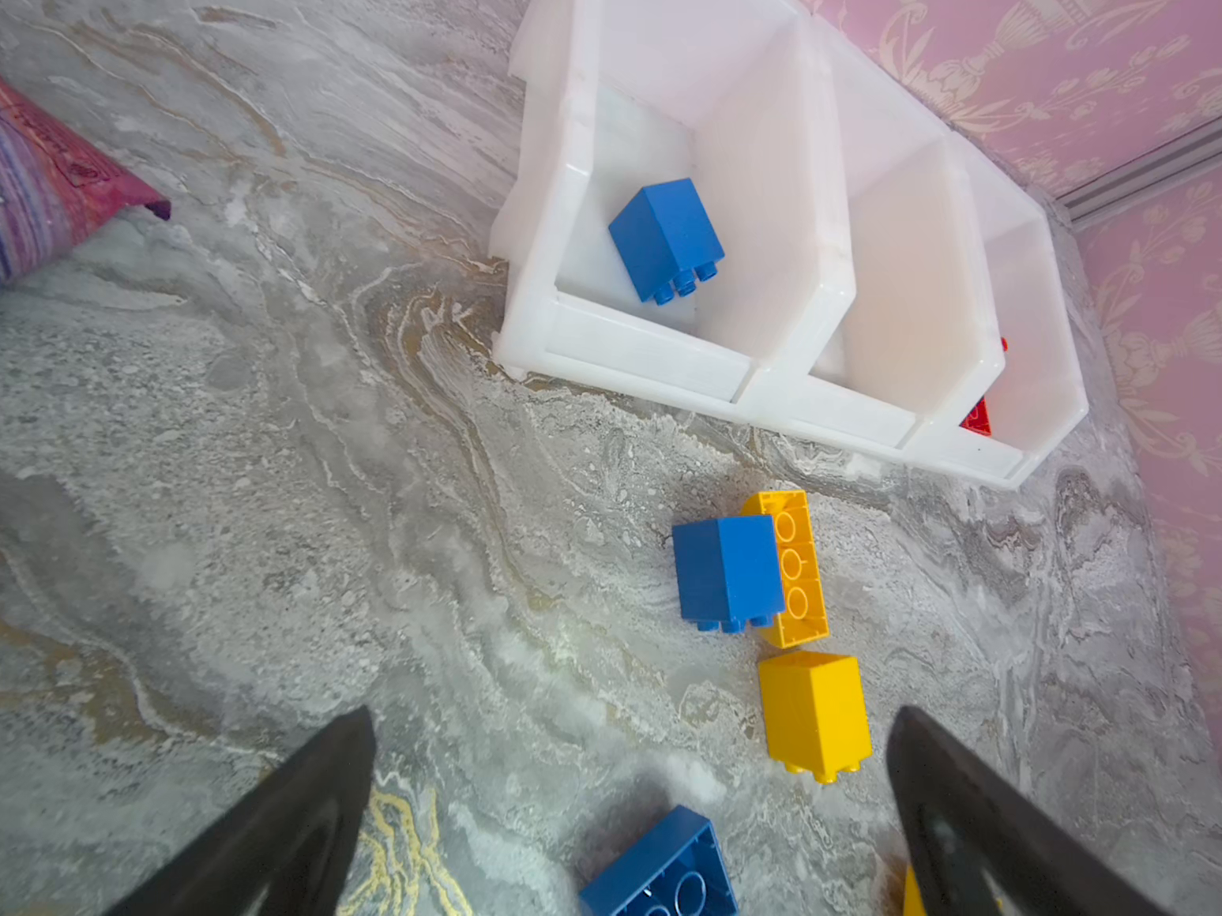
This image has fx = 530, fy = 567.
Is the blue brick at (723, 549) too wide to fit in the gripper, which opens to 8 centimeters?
no

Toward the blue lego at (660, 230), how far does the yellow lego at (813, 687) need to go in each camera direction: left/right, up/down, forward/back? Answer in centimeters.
6.4 centimeters left / 18.2 centimeters up / 0.8 centimeters forward

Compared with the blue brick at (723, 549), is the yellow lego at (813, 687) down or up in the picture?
down

